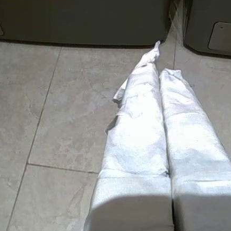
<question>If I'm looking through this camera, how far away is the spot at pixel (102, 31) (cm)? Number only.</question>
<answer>98.0</answer>
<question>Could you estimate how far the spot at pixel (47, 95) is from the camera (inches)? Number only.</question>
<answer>38.8</answer>
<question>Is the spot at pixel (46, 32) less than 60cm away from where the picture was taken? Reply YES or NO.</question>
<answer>NO</answer>
